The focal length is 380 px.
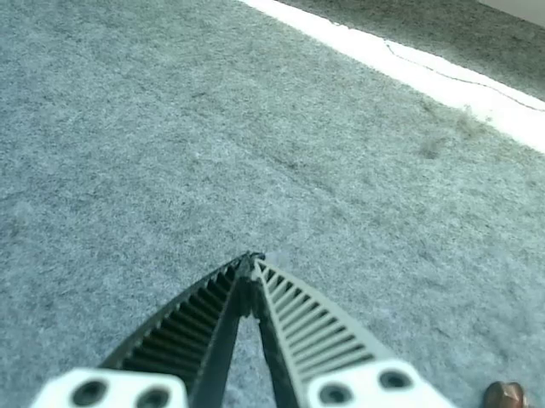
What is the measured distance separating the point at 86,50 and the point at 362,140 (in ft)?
0.722

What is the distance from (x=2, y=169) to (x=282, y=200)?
168mm

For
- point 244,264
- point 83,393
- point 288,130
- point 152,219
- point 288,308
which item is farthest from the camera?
point 288,130

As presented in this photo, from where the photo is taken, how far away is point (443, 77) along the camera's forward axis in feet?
1.015

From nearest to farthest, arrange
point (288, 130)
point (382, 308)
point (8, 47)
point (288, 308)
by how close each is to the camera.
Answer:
point (288, 308), point (382, 308), point (288, 130), point (8, 47)

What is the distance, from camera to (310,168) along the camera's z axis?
24.6 cm

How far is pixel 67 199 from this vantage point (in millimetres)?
221

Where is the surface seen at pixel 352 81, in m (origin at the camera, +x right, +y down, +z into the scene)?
(0.061, -0.095, 0.299)

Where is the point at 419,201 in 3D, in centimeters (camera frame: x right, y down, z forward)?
(9.0, -0.2, 23.7)

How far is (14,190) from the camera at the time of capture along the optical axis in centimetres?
22.2

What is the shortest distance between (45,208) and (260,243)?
12.2cm

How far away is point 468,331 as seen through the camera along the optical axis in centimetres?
19.4

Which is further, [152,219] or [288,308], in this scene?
[152,219]

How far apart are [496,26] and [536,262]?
0.823 feet

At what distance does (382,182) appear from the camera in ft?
0.798

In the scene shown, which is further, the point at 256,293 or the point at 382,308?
the point at 382,308

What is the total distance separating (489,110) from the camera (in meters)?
0.291

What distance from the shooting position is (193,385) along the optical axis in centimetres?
7.8

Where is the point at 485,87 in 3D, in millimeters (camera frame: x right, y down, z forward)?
(169, -92, 307)

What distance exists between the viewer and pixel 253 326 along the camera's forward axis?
18.7cm

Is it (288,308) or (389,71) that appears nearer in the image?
(288,308)

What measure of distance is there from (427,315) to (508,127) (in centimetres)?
17.1

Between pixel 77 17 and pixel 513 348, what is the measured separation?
0.384m
